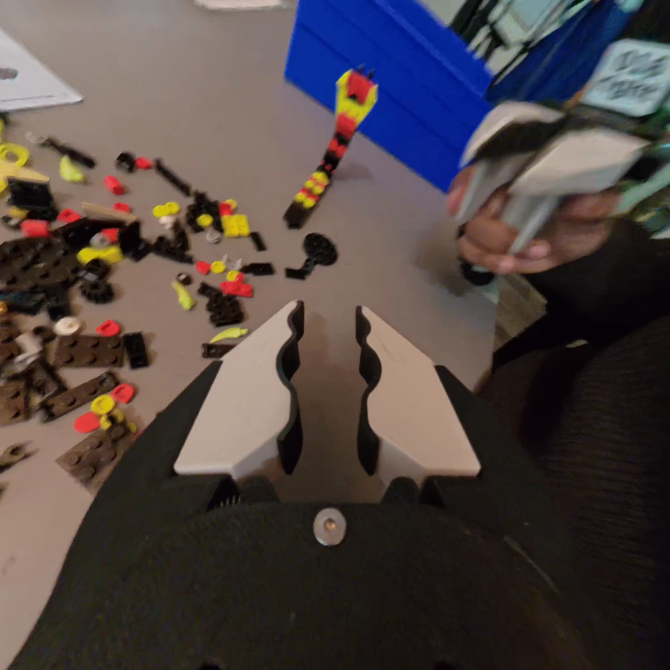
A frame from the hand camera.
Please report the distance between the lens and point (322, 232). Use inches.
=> 9.8 in from the camera.
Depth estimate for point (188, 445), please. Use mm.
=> Maybe 68 mm.
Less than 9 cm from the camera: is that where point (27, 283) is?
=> no
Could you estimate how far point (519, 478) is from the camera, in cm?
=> That's 6.2 cm.
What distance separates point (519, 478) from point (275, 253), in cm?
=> 19.8 cm or so.
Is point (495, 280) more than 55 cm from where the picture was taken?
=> no
